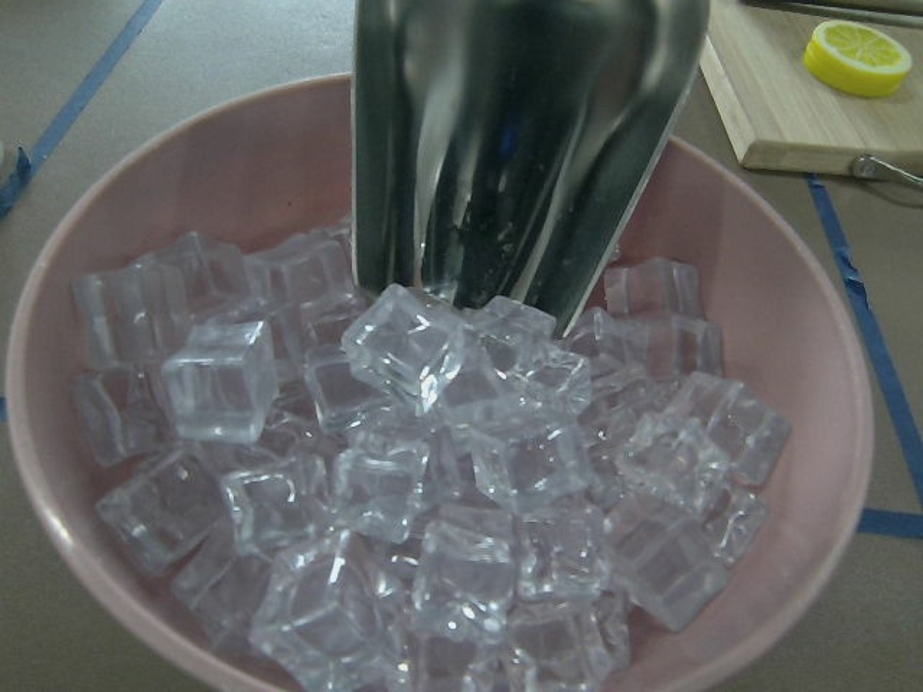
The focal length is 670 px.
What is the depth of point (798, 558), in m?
0.154
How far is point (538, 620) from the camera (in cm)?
16.3
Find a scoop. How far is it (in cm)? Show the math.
Position in the image: (519, 144)
Opposite edges: (352, 167), (655, 167)
Apparent size = 655 - 352 = 303 px
Actual size ≈ 9.5 cm
Distance = focal length · actual size / apparent size = 670 · 9.5 / 303 = 21.0 cm
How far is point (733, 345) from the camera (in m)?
0.219
